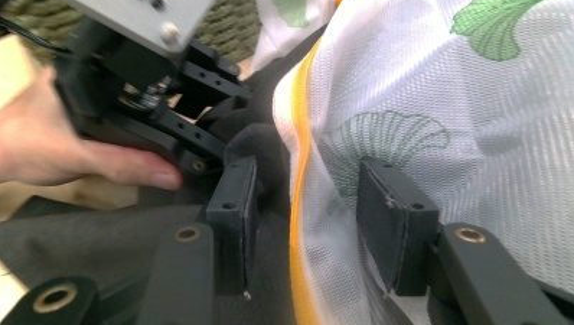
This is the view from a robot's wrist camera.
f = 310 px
Input: camera-to-point [146, 130] minus camera-to-point [462, 61]? Round it.
Output: 5 cm.
Input: camera-to-point [241, 29] minus camera-to-point [74, 168]? Round it.
Output: 13 cm.
Input: camera-to-point [199, 65] minus camera-to-point [107, 48]? Round it.
Output: 7 cm.
Input: Point [343, 162] is how far from the camera? Round it.
Output: 12 cm.
